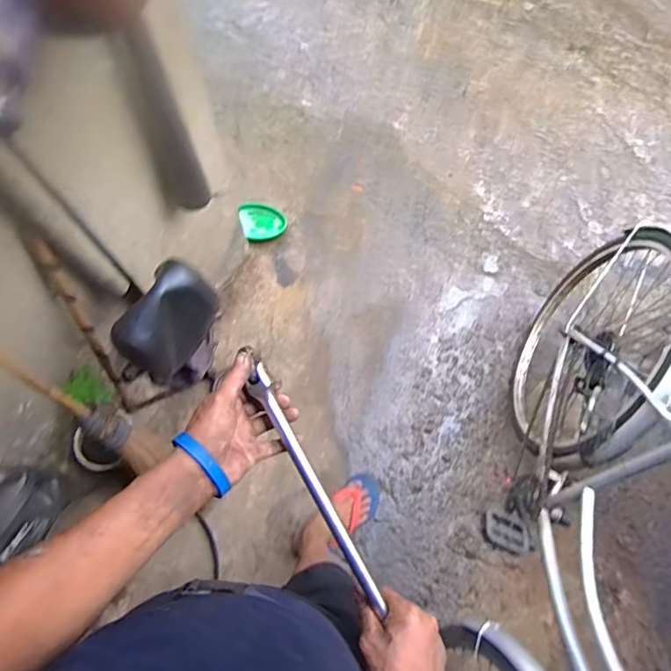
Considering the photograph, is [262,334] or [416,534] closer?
[416,534]

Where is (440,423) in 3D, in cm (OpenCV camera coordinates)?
(29.0, 24.4, 146.4)

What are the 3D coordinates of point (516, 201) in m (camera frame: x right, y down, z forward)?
(0.587, -0.434, 1.714)

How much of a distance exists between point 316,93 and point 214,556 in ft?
5.00

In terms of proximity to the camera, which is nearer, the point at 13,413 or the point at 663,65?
the point at 13,413

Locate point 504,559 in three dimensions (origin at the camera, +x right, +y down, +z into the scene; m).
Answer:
(0.435, 0.578, 1.364)

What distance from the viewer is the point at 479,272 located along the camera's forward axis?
1.61m

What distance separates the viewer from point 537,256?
1.64 m

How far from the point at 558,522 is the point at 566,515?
0.90 inches

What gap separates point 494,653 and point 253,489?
0.67 metres

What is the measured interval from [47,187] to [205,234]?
0.49m

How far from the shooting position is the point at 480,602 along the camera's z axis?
134.0cm

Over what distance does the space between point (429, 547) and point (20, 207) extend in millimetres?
1171

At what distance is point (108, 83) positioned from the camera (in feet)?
2.47

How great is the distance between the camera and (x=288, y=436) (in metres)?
0.56

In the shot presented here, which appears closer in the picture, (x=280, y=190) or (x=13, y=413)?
(x=13, y=413)

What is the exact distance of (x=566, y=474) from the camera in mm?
1180

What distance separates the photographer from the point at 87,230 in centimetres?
93.4

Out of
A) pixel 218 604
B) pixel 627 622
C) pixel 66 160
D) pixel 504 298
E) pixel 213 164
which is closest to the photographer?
pixel 218 604

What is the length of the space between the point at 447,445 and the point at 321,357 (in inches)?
16.62

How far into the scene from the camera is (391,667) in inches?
20.05

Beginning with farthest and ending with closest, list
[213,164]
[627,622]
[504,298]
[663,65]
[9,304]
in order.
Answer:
[663,65]
[504,298]
[627,622]
[213,164]
[9,304]

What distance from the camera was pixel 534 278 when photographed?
1.61 meters
